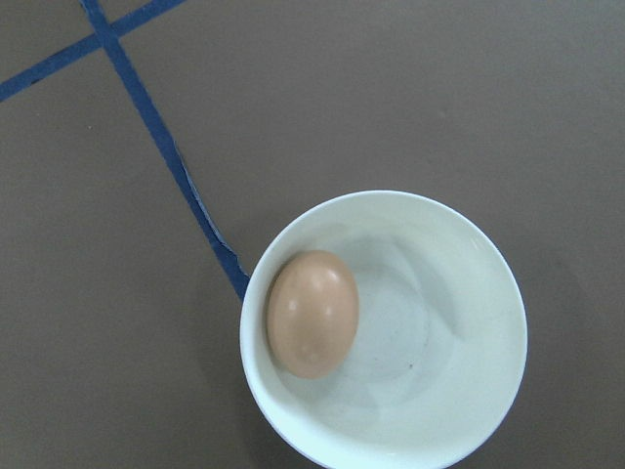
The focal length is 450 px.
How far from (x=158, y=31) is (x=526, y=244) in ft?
0.785

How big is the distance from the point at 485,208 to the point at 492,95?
0.213 ft

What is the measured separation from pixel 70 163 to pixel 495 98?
24.1 cm

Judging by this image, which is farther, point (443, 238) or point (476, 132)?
point (476, 132)

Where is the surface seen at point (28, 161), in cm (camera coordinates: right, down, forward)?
(-16.0, -4.2, 25.5)

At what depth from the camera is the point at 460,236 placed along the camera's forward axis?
0.219m

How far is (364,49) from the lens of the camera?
25.9 cm

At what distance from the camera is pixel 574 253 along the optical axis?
244 mm

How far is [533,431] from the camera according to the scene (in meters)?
0.234

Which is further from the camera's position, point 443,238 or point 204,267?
point 204,267

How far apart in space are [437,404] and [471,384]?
19 millimetres

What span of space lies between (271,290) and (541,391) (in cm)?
15.0

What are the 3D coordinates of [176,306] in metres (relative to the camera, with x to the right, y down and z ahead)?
(-0.074, 0.037, 0.245)

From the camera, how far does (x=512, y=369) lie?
205 millimetres

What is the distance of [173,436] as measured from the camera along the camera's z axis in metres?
0.237

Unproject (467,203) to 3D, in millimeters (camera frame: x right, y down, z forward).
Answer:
(84, -18, 249)

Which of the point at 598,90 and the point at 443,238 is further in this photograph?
the point at 598,90

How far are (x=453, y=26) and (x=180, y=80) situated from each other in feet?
0.523

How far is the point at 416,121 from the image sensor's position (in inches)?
10.00

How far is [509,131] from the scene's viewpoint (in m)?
0.252

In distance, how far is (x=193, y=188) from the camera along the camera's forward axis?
25.1 cm
